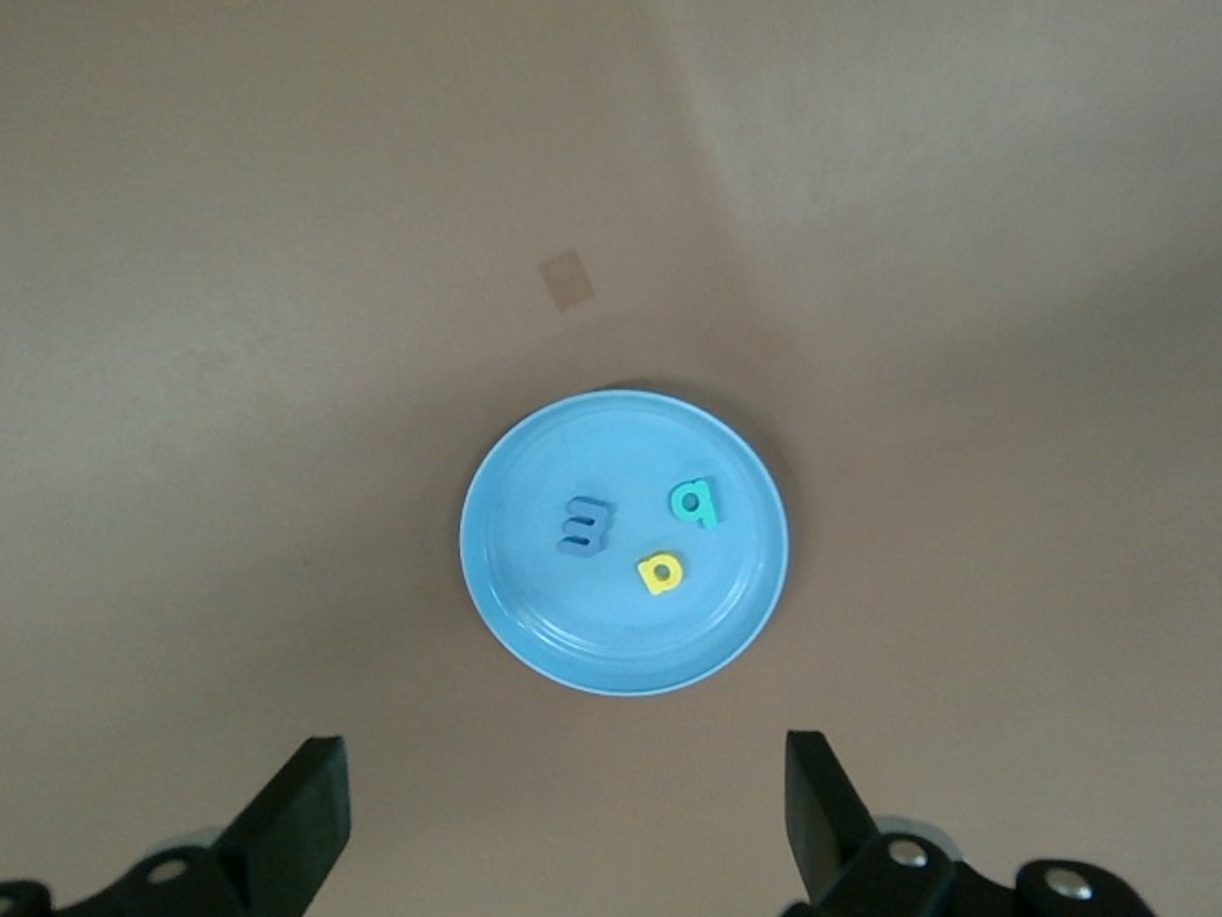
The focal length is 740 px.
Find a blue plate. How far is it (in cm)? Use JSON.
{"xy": [663, 482], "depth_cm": 45.4}
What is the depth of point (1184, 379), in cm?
42.7
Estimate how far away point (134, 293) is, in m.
0.444
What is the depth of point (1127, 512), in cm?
45.0
